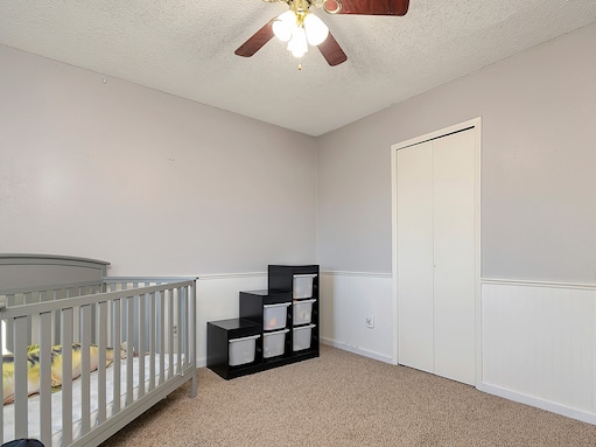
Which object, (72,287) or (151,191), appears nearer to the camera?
(72,287)

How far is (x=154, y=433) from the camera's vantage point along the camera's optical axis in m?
1.97

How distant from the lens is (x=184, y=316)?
2469mm

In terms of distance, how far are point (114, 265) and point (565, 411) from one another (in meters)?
3.21

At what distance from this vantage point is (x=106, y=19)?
212cm

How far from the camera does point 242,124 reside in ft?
11.7

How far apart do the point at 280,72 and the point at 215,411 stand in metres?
2.36

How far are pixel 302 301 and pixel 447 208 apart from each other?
1.54 m

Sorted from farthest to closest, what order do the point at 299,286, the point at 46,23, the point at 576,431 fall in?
the point at 299,286 > the point at 46,23 > the point at 576,431

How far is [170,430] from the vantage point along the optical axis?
2.00 m

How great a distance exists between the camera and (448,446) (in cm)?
175

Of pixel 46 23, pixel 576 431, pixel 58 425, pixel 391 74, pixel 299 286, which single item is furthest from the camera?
pixel 299 286

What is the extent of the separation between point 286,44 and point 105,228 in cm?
187

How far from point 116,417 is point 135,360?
0.64m

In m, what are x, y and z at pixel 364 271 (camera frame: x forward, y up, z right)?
(3.48, -0.48, 0.67)

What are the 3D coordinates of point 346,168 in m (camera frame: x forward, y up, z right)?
(3.74, 0.58, 0.53)

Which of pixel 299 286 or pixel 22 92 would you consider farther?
pixel 299 286

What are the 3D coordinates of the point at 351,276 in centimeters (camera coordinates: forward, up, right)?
(361, -54, 56)

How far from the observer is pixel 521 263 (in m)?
2.28

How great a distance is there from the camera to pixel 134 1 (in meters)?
1.96

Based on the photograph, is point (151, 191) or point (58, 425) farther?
point (151, 191)

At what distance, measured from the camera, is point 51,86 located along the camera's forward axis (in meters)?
2.57

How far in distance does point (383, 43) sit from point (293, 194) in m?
1.95
